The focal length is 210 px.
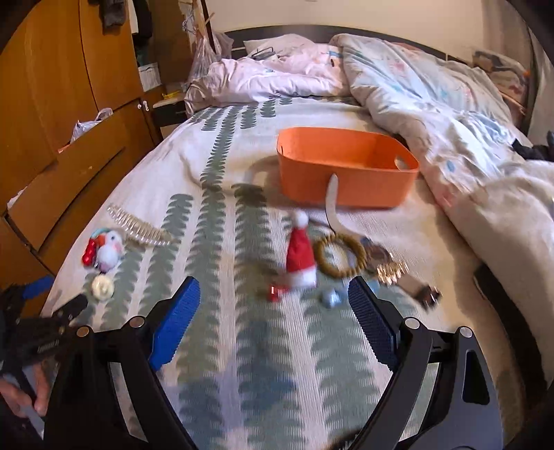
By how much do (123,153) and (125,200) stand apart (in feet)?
2.942

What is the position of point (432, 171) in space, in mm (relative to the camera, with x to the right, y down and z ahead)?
(258, -83, 272)

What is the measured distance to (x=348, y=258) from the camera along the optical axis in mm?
216

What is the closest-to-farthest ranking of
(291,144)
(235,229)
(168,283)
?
(168,283) < (235,229) < (291,144)

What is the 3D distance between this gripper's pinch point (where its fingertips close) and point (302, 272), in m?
0.055

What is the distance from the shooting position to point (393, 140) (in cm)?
29.7

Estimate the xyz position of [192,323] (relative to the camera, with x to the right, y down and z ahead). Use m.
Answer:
(-0.079, 0.099, 0.183)

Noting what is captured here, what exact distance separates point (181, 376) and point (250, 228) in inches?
7.49

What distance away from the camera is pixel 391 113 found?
16.14 inches

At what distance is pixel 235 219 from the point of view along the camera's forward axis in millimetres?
290

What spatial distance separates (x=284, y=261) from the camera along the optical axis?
21.9cm

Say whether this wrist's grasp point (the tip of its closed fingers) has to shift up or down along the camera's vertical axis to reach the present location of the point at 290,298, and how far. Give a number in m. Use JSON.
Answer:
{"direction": "down", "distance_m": 0.032}

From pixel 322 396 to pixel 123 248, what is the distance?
31.5 centimetres

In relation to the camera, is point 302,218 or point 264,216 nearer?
point 302,218

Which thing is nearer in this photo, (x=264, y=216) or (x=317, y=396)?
(x=317, y=396)

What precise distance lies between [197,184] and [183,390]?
0.316 m

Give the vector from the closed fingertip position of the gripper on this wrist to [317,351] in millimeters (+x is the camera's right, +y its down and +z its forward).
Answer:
(34, 66, 17)

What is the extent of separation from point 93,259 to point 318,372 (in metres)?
0.321

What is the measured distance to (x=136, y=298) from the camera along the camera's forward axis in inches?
8.24

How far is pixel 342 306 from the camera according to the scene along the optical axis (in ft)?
0.564

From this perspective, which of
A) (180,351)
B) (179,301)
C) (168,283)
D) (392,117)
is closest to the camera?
(179,301)

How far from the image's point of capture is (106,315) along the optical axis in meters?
0.188

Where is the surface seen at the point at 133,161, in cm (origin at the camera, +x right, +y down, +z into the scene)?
(-84.8, -36.7, 105.8)

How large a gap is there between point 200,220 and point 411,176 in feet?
0.963

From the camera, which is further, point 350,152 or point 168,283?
point 350,152

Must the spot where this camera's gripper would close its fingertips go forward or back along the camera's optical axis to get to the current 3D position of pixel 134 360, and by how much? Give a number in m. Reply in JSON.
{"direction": "back", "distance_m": 0.080}

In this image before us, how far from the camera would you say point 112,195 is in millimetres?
384
